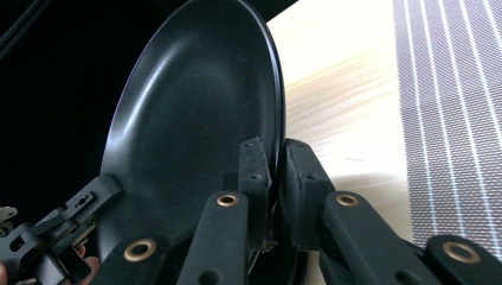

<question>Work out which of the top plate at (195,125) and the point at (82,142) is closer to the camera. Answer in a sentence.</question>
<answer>Weighing the top plate at (195,125) against the point at (82,142) for camera distance, the nearer is the top plate at (195,125).</answer>
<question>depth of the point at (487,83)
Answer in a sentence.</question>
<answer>The distance between the lens and the point at (487,83) is 16.9 cm.</answer>
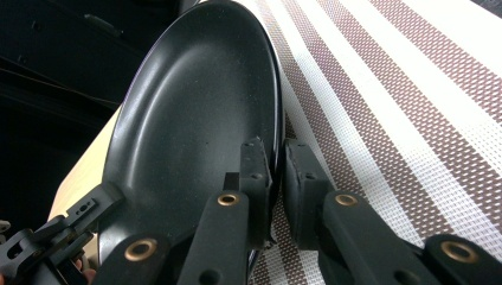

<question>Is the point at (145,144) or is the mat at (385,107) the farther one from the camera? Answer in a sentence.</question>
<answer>Of the point at (145,144) and the mat at (385,107), the one with the larger depth is the point at (145,144).</answer>
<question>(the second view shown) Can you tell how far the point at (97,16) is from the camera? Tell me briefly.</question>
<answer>The scene depth at the point at (97,16) is 151.1 cm.</answer>
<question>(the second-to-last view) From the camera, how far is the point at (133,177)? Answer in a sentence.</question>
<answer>The z-distance from the camera to the point at (133,177) is 22.9 cm.</answer>
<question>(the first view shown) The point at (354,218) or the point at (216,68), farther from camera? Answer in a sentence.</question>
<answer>Out of the point at (354,218) and the point at (216,68), the one further from the camera is the point at (216,68).</answer>
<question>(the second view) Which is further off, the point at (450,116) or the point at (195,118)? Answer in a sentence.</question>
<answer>Given the point at (450,116) and the point at (195,118), the farther one from the lens is the point at (195,118).</answer>
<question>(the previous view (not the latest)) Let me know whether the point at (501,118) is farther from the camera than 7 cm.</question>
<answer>Yes</answer>
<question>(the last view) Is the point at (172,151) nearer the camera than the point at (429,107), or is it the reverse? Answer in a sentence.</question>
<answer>Of the point at (429,107) and the point at (172,151), the one nearer the lens is the point at (429,107).</answer>
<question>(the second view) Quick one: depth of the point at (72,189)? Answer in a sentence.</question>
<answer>The point at (72,189) appears at a camera distance of 55.3 cm.</answer>
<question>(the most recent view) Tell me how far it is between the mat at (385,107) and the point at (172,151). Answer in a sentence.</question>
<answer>The 3D distance between the mat at (385,107) and the point at (172,151) comes to 16.2 cm.</answer>
